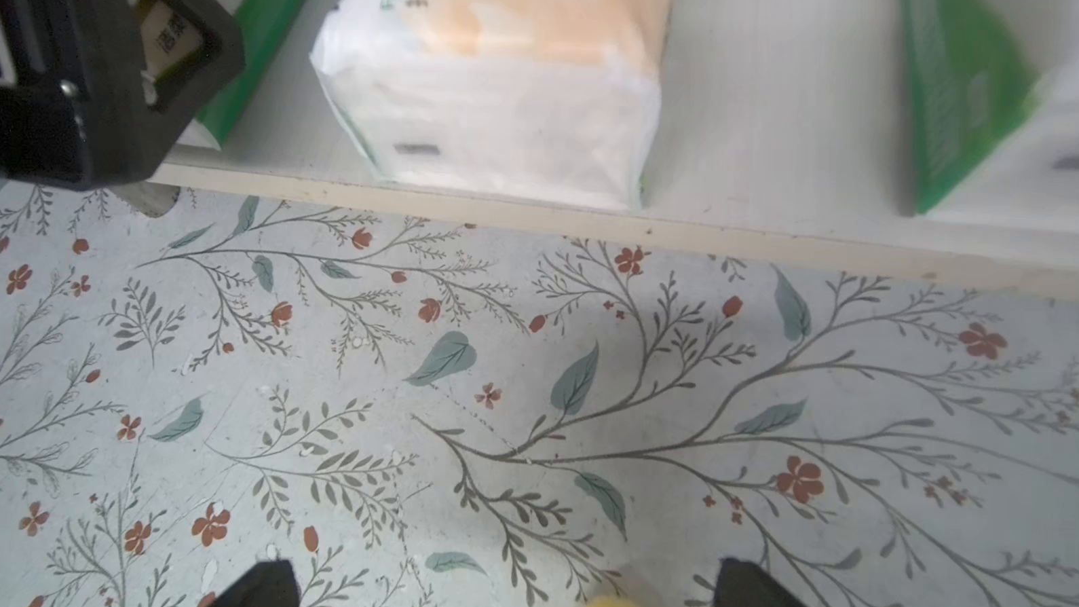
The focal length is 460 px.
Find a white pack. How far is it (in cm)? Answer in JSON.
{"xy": [490, 49], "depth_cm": 10.4}
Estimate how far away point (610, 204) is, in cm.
13.9
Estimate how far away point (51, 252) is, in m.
0.27
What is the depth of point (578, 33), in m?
0.10
